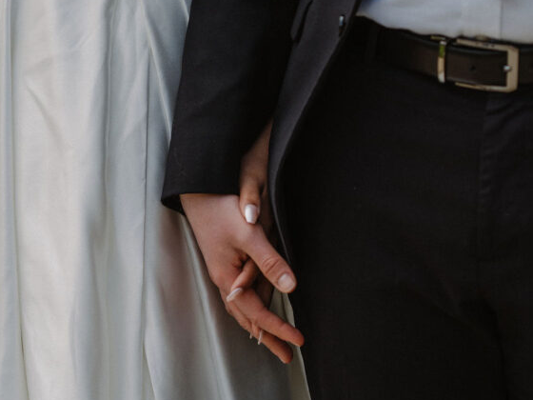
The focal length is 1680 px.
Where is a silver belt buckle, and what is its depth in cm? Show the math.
Location: (482, 45)
Endpoints: (439, 51), (519, 71)
Size in the image = sqrt((519 - 439)**2 + (71 - 51)**2) = 82 px
True size ~ 6.2 cm
Distance = focal length * true size / size in the image = 1680 * 6.2 / 82 = 127.0 cm
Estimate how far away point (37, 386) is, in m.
1.535
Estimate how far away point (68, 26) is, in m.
1.528
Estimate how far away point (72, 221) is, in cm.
150.4
